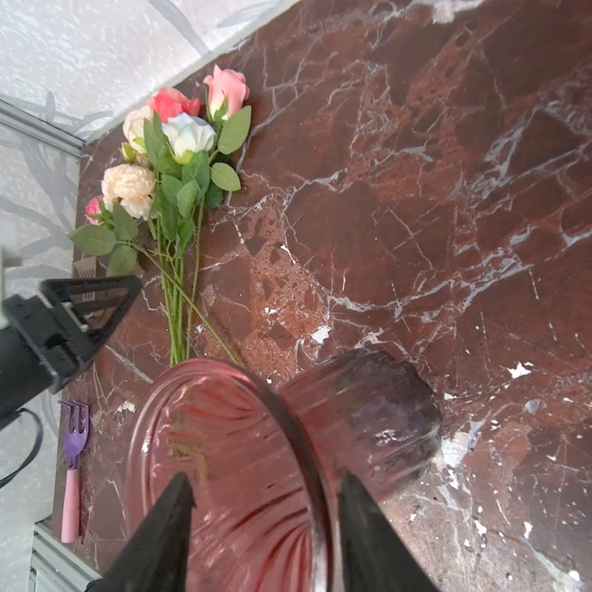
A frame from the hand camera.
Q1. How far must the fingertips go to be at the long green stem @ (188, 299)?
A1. 362 millimeters

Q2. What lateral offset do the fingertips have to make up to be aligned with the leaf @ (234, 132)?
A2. left: 26 millimeters

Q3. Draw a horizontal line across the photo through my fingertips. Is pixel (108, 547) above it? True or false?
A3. false

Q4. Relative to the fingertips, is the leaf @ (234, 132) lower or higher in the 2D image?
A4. higher

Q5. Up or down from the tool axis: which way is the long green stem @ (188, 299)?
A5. down

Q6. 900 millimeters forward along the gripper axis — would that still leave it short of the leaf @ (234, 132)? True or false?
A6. false

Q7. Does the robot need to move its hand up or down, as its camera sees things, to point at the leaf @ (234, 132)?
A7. up

